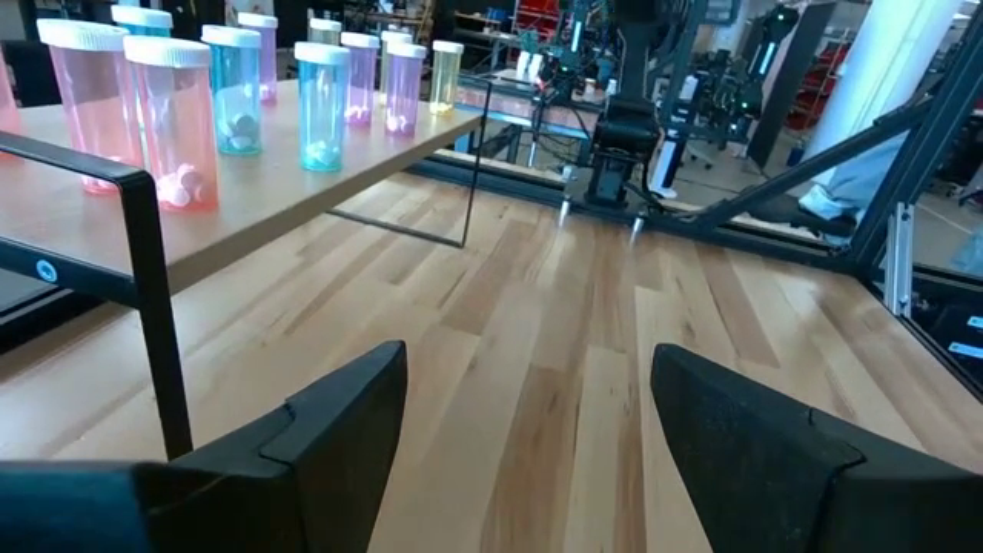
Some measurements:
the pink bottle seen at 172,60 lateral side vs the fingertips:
left
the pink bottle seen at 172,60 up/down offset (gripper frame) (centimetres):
6.9 up
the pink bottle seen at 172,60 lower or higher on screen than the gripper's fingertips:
higher
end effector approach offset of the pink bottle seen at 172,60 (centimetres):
8.8
